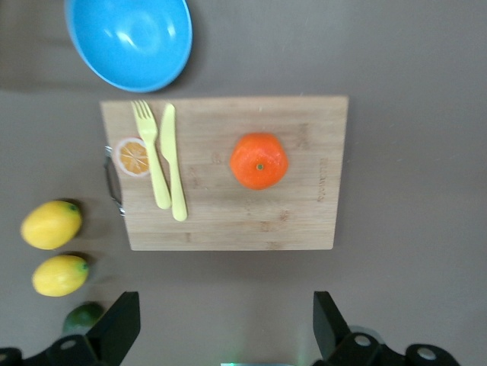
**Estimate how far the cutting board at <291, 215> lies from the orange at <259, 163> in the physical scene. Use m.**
Around 0.129 meters, point to point.

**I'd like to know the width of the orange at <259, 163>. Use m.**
0.069 meters wide.

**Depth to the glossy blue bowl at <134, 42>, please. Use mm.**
Depth: 362 millimeters.

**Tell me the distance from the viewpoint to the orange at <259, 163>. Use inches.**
14.2 inches, roughly.

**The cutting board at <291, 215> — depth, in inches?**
17.9 inches.

